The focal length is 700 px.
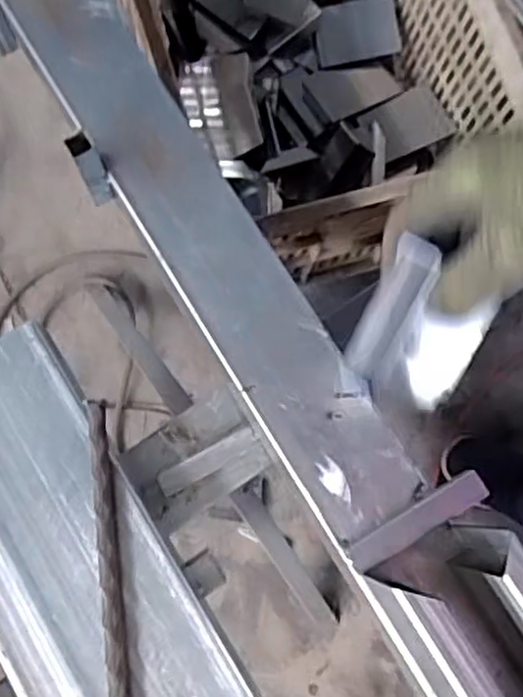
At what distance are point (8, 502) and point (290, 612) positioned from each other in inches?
30.47

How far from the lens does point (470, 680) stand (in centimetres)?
38.8

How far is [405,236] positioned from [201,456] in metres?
0.26

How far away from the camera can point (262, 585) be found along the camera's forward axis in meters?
1.19

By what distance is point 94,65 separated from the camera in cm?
56.1

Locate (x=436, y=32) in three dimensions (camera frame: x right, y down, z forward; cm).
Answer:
(20.2, -37.0, 83.6)

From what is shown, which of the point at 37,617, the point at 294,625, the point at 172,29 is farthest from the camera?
the point at 294,625

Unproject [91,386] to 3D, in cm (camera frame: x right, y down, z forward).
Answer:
(-30.3, 6.8, 122.7)

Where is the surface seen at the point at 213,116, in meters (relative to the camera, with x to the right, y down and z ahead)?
(-0.059, -0.279, 0.834)

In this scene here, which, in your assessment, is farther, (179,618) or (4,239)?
(4,239)

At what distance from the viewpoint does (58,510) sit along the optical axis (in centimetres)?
53.0

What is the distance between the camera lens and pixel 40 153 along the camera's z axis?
124.5cm

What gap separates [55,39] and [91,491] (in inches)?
14.50

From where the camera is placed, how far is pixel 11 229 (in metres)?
1.25

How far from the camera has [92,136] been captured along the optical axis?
54.9 centimetres

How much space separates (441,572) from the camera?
497 millimetres

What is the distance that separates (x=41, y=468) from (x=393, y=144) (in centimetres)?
56.3

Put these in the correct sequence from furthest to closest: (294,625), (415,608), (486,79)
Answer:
(294,625) > (486,79) > (415,608)

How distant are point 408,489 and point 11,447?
11.85 inches

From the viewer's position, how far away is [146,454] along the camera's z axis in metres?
0.59

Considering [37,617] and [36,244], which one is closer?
[37,617]

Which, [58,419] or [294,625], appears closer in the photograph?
[58,419]

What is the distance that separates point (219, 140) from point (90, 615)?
56.3 cm
